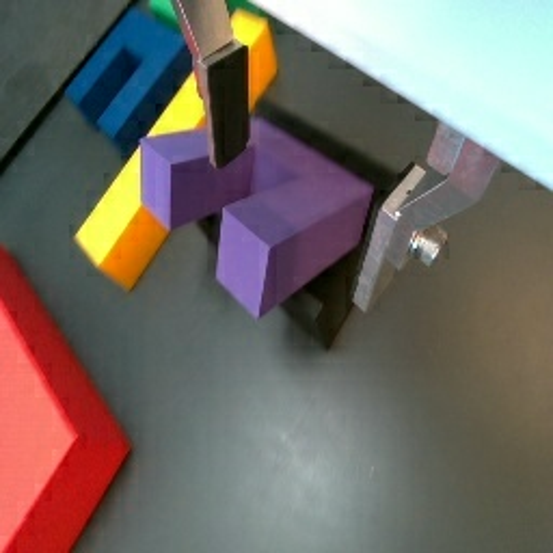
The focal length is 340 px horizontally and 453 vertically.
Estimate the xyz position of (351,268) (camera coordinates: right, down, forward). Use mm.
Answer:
(53, -5, 223)

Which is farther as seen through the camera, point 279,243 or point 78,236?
point 78,236

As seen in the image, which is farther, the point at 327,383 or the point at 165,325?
the point at 165,325

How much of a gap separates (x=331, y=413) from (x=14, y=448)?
0.612 feet

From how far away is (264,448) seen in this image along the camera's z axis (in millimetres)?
209

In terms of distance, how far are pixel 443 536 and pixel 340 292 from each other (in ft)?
0.370

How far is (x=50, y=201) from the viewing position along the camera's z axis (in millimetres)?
343

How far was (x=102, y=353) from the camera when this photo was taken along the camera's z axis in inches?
10.43

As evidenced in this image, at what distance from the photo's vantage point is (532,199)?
212mm

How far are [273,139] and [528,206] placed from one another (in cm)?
16.6

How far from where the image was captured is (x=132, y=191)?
0.852ft

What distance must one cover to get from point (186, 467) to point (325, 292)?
124 millimetres

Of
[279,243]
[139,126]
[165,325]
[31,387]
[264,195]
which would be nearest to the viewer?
[279,243]

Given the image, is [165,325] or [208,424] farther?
[165,325]

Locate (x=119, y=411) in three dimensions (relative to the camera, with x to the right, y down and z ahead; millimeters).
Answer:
(-109, 72, 245)

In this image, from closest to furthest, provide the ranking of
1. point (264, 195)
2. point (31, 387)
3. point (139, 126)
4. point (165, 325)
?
point (264, 195) → point (31, 387) → point (165, 325) → point (139, 126)

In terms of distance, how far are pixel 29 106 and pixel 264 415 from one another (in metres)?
0.384

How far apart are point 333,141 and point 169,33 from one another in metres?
0.206

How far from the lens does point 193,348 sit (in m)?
0.244

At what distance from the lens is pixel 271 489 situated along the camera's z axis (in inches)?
7.89

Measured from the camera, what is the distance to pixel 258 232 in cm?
14.8

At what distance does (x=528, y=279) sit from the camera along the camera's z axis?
198 mm

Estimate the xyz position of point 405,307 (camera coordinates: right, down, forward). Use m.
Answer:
(0.085, 0.014, 0.212)
